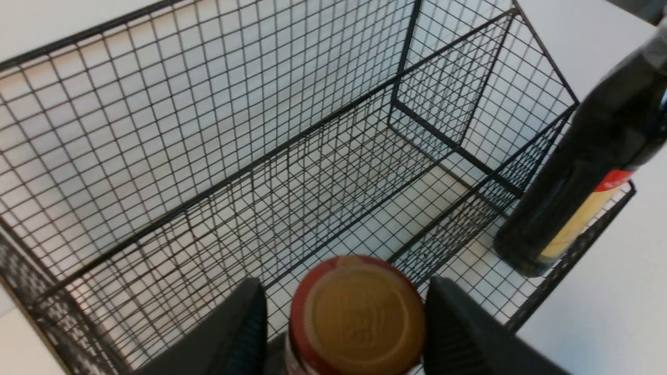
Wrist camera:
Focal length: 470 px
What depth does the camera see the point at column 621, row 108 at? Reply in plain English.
It's about 26 cm away.
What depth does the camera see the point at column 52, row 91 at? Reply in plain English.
It's about 28 cm away.
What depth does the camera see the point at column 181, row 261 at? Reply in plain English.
It's about 43 cm away.
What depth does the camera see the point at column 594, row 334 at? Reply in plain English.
It's about 42 cm away.
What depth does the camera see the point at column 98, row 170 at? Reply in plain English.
It's about 35 cm away.
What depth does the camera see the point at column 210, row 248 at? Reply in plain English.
It's about 44 cm away.
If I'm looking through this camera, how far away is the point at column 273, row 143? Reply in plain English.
51 cm.
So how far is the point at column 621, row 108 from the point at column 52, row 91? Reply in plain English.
Roughly 33 cm.
